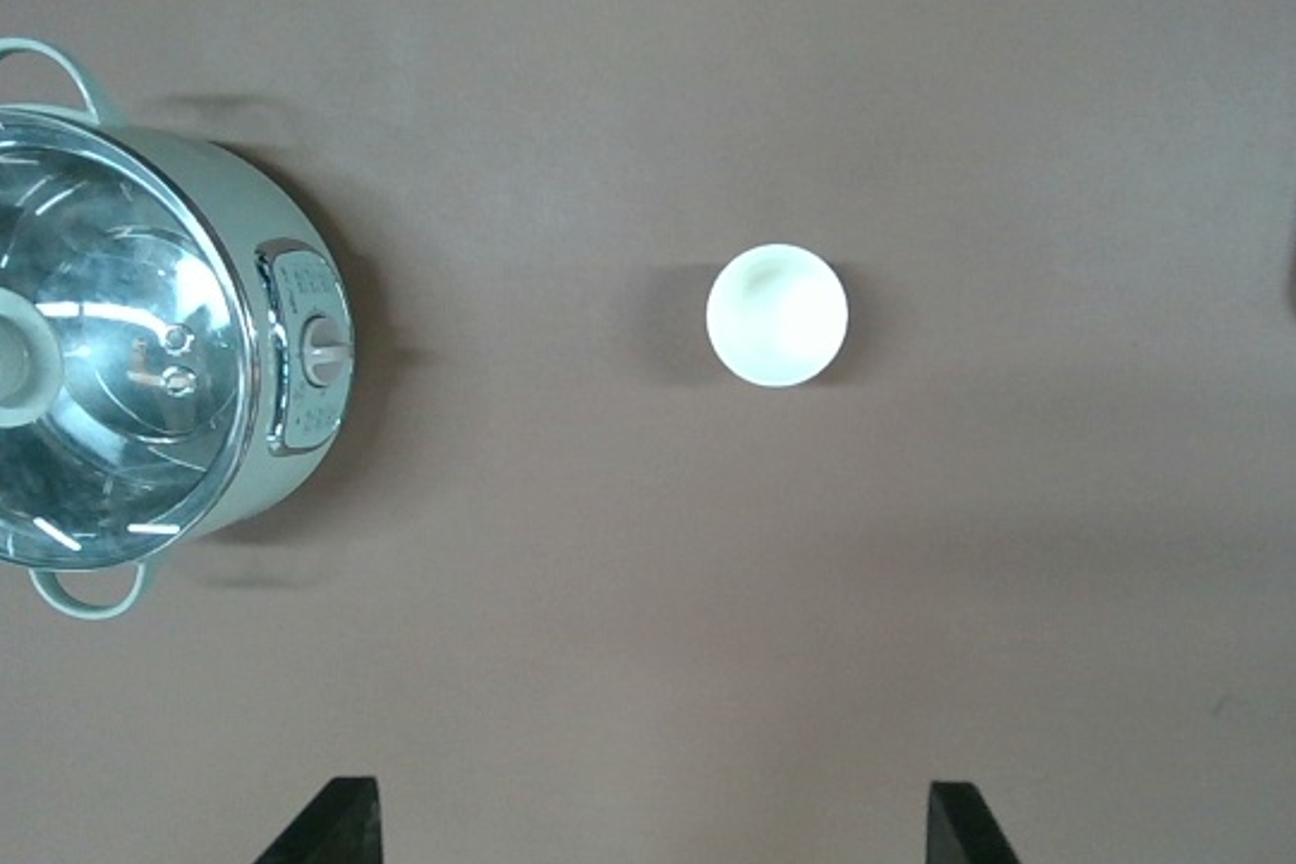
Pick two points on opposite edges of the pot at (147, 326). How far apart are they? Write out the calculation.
Physical size ≈ 25.3 cm
Edges: (146, 128), (146, 589)
Size in the image = 589 − 128 = 461 px
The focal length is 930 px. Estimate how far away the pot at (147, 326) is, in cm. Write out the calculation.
Distance from the camera = focal length × physical size / size in the image = 930 × 25.3 / 461 = 51.0 cm
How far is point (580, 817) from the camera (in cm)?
67.7
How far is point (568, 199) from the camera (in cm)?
58.3
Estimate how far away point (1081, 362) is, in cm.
58.6
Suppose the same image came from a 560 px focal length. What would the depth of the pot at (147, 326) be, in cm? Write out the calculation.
Distance from the camera = focal length × physical size / size in the image = 560 × 25.3 / 461 = 30.7 cm
